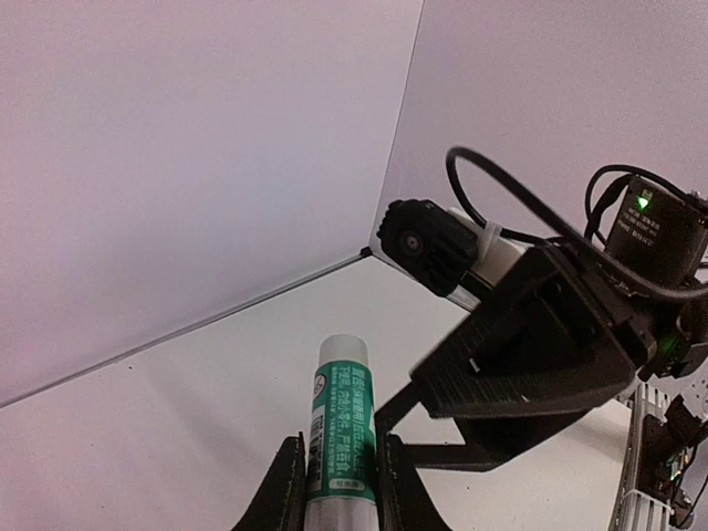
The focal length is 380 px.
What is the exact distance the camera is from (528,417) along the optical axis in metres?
0.146

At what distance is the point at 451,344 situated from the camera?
4.33 inches

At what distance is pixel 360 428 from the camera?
0.096m

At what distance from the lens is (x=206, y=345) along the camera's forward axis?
1.864 ft

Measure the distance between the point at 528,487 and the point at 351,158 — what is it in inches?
26.45

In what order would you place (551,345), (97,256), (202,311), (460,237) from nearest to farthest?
(551,345)
(460,237)
(97,256)
(202,311)

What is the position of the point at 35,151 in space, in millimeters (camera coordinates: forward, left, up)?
(316, 349, 123)

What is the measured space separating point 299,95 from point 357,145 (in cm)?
20.8

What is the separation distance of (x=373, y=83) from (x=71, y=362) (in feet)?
2.403

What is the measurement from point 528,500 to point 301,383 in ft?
1.229

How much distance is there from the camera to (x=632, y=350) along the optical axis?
0.374 feet

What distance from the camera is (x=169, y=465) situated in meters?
0.375

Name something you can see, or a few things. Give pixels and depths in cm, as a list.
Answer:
- green light (642, 202): 15.6 cm
- glue stick (341, 420): 9.7 cm

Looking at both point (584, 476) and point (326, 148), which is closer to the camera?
point (584, 476)

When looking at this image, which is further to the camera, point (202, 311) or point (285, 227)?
point (285, 227)

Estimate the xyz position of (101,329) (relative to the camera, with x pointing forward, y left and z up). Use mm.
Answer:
(475, 361, -104)

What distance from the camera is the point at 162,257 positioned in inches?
20.38

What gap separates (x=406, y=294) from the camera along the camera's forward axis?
0.806 m
